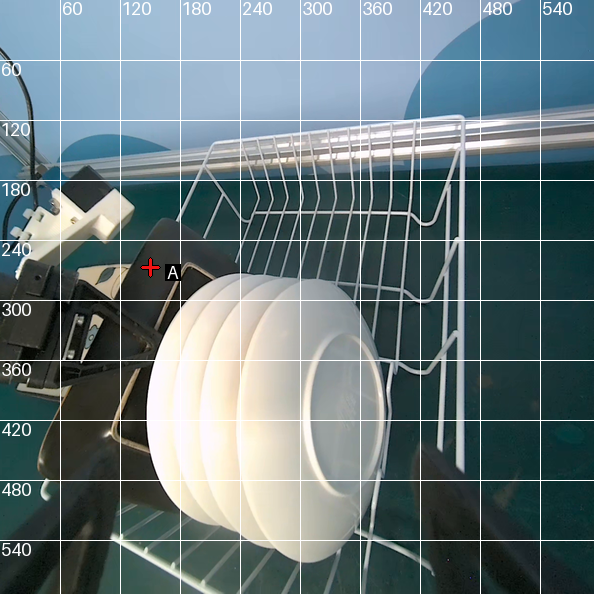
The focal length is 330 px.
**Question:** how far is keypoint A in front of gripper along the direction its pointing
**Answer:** 182 millimeters

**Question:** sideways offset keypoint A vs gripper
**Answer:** left: 88 millimeters

